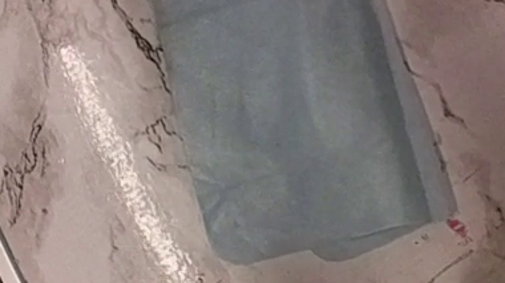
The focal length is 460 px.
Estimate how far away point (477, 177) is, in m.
0.15
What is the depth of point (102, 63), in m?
0.15
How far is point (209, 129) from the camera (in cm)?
14.7
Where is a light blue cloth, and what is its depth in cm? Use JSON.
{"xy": [303, 125], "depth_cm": 14.7}
